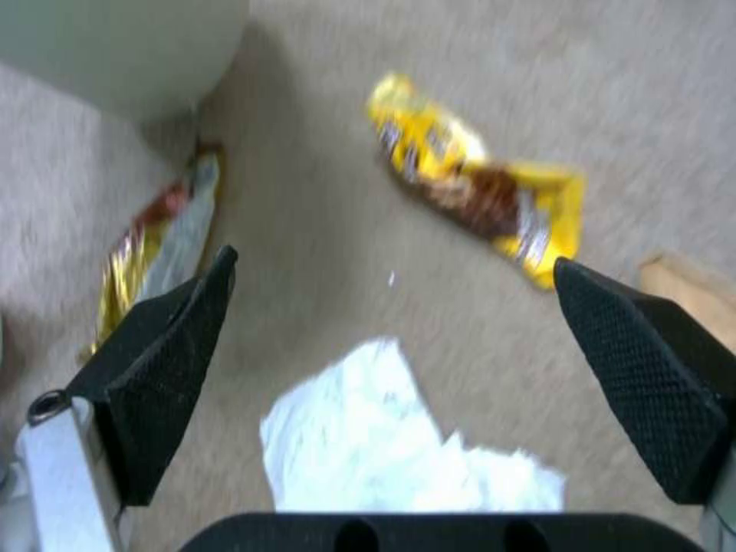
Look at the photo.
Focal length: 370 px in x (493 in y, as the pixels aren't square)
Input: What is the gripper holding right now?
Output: Nothing; its jaws are open.
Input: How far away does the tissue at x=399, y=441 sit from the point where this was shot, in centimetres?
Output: 24.6 cm
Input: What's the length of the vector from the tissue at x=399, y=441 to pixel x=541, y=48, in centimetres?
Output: 32.5 cm
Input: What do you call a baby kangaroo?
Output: A joey.
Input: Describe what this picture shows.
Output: An open robotic gripper is above a beige carpet scattered with litter, including crumpled shiny wrappers and a torn piece of white paper.
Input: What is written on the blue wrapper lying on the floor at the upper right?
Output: That wrapper is yellow and brown, not blue.
